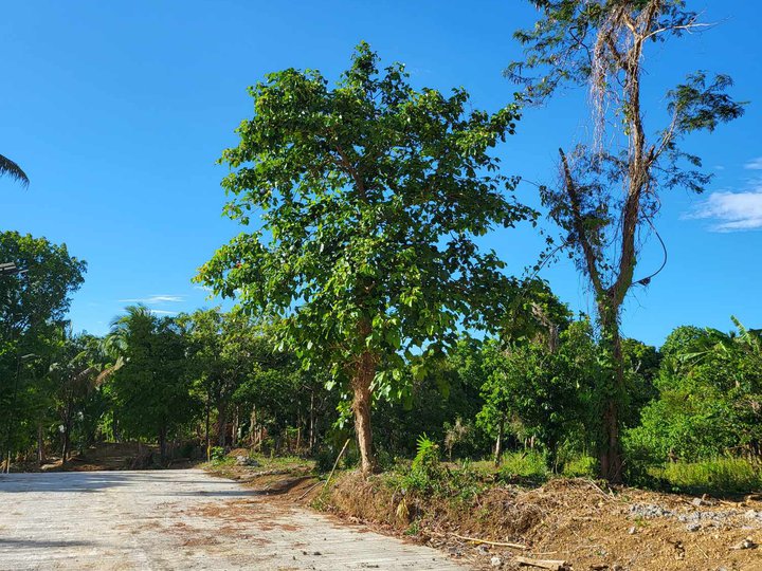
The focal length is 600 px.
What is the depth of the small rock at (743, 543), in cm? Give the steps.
Edge pixels: (731, 546), (758, 545)
Physical size ≈ 25.8 cm
Apparent size = √((758 - 731)² + (546 - 545)²) = 27 px
Distance from the camera = focal length · physical size / apparent size = 600 · 25.8 / 27 = 573.3 cm
